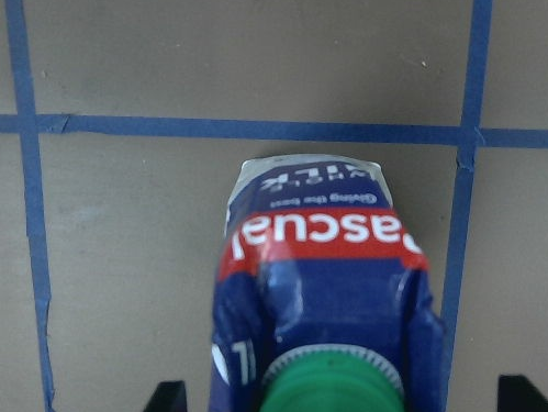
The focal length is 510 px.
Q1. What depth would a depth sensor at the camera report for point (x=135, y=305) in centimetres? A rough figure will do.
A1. 30

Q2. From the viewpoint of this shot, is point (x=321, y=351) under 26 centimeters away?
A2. yes

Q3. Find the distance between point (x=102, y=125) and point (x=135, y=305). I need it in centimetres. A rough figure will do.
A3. 10

